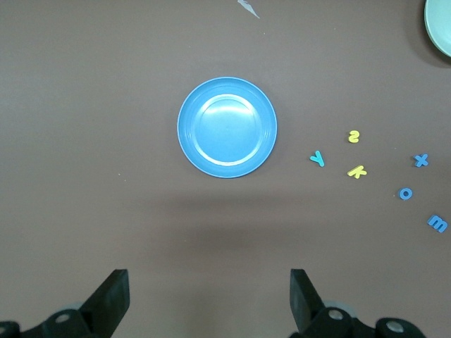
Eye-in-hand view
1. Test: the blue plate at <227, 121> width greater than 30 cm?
Nope
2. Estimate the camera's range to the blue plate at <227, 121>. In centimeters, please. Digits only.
55.4
